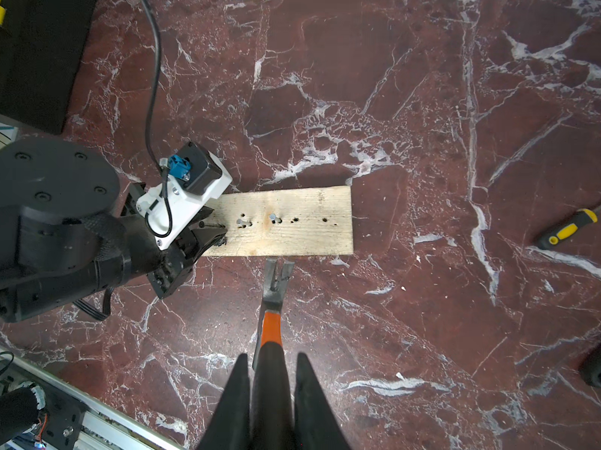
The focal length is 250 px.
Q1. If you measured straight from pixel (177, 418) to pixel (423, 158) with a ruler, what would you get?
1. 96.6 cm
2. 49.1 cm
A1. 2.

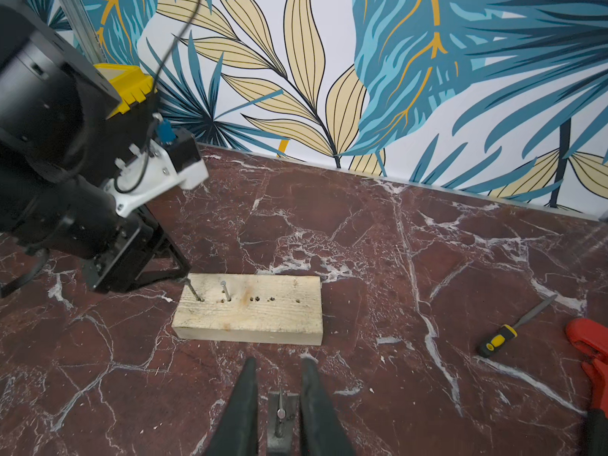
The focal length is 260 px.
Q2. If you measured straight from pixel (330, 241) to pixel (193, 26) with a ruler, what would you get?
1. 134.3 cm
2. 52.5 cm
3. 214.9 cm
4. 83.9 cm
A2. 2.

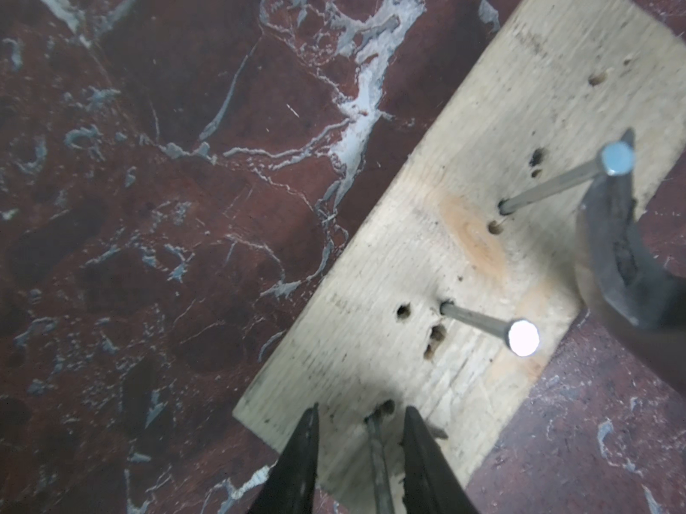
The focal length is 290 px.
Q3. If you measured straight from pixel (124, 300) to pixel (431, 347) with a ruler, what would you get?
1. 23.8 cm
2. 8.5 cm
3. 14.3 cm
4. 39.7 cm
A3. 3.

